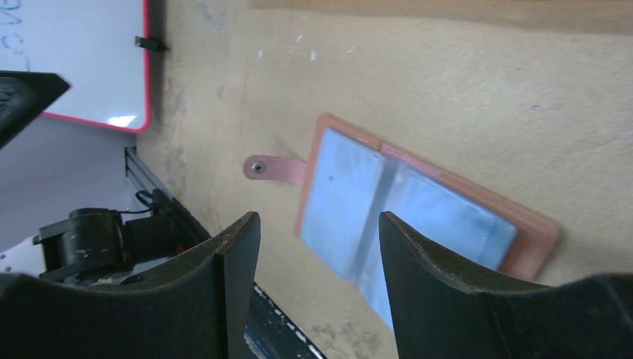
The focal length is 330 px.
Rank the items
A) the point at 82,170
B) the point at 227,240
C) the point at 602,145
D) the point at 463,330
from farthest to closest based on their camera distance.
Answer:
the point at 82,170
the point at 602,145
the point at 227,240
the point at 463,330

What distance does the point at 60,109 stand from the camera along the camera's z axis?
47.8cm

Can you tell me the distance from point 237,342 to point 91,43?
0.501 m

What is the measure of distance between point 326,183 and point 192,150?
262 millimetres

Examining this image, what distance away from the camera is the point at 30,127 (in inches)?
22.04

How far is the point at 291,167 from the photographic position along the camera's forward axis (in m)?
0.270

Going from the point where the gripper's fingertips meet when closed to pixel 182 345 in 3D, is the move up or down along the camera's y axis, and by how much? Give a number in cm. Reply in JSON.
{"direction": "down", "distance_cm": 1.8}

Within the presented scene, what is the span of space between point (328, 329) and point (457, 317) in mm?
220

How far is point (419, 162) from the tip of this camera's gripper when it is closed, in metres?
0.072

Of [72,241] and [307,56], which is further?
[72,241]

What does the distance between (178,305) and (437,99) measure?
0.156m

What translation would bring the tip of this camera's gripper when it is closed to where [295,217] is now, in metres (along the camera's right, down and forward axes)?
(-0.021, 0.012, 0.127)

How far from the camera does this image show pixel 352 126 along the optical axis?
0.715 ft

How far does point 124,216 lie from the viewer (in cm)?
45.5

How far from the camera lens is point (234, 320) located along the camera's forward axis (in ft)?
0.341

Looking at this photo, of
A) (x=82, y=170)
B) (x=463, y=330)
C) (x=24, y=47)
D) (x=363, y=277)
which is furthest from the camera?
(x=82, y=170)

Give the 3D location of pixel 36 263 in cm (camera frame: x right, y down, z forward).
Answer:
(-32.4, 8.9, 36.3)

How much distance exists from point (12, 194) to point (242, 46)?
1.888 feet

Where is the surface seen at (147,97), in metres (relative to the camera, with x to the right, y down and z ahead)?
(-0.254, -0.127, 0.466)

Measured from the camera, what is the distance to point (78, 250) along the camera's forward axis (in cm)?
37.2

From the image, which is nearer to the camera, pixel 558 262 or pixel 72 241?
pixel 558 262

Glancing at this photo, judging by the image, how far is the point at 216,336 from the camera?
0.288ft

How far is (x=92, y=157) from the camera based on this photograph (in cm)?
64.0

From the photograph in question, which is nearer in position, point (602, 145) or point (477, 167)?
point (602, 145)

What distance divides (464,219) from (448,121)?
0.051m

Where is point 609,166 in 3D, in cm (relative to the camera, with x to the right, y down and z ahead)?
(11.1, -0.7, 12.4)

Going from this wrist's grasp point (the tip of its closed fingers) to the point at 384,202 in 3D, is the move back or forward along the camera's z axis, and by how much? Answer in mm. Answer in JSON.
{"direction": "forward", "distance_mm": 48}
